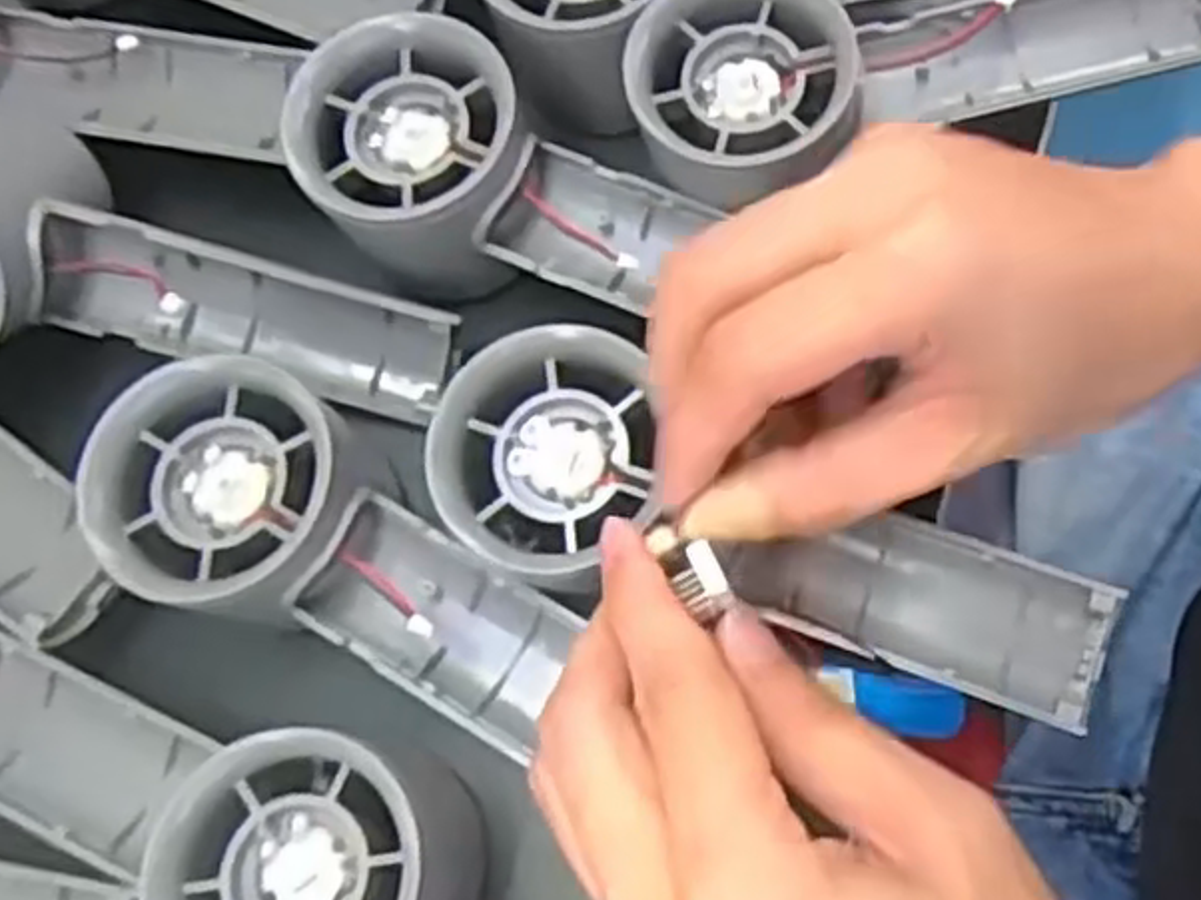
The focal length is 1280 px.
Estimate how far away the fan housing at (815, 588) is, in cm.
29.6
